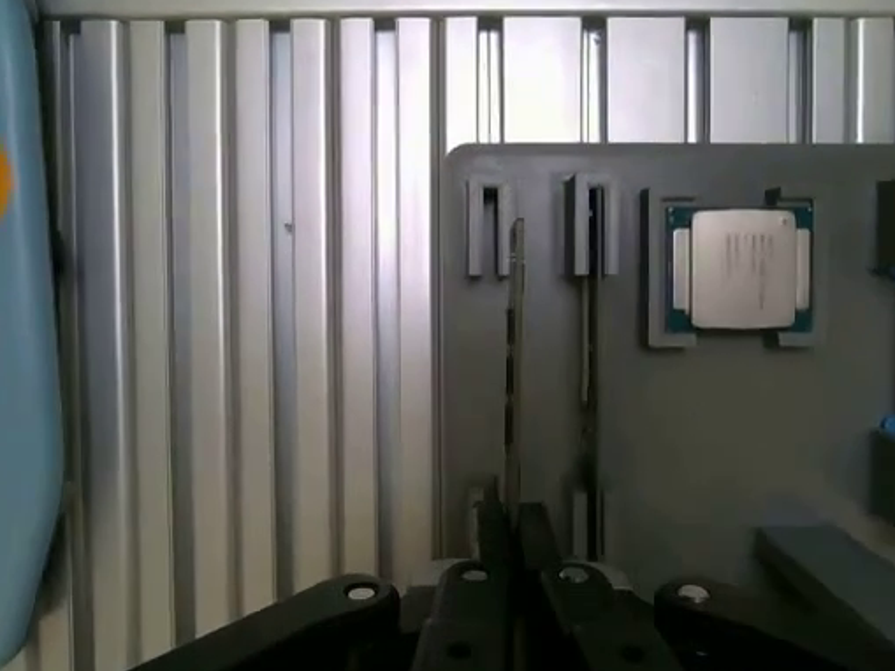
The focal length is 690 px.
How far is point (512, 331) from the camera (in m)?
0.257
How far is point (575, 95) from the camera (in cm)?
26.3
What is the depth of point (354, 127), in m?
0.265
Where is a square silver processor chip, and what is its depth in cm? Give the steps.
Pixel: (744, 248)
Endpoints: (742, 209), (742, 329)
Span in the image = 329 − 209 = 120 px
Physical span ≈ 4.2 cm
Distance from the camera = focal length × physical span / span in the image = 690 × 4.2 / 120 = 24.1 cm
